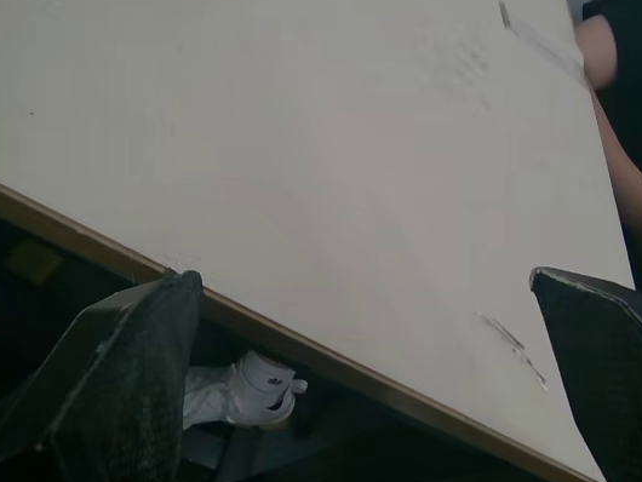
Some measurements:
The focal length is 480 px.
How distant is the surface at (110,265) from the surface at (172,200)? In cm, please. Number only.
2.8
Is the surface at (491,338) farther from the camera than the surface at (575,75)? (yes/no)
No
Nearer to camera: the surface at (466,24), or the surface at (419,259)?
surface at (419,259)
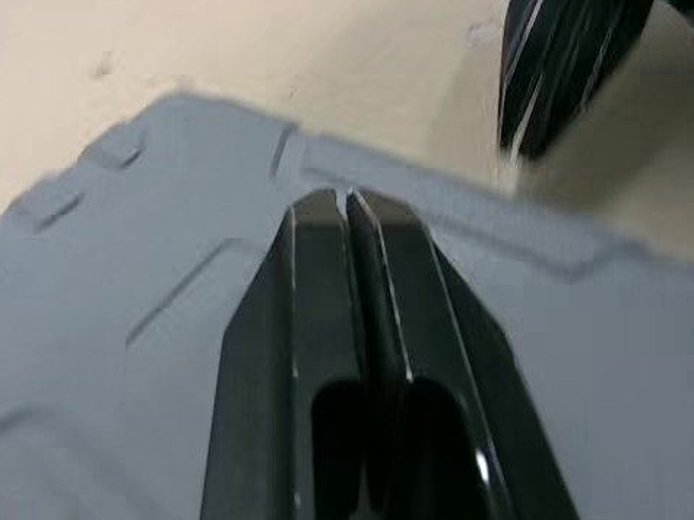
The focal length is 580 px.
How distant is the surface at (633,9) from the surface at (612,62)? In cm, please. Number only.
1.2
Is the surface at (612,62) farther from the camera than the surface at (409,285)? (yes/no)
Yes
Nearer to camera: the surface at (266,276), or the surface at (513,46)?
surface at (266,276)
